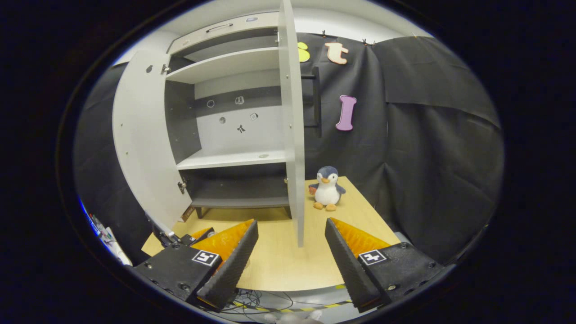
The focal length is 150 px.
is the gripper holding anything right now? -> no, nothing
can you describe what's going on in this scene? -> a wooden table holds a white and grey cabinet with its doors open, and a plush penguin sits to the right of it. black fabric hangs behind with some colourful letters on it, and two black and orange gripper fingers reach in from the bottom.
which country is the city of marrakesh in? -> marrakesh is in morocco.
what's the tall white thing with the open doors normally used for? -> storing things on shelves
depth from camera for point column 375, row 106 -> 82.3cm
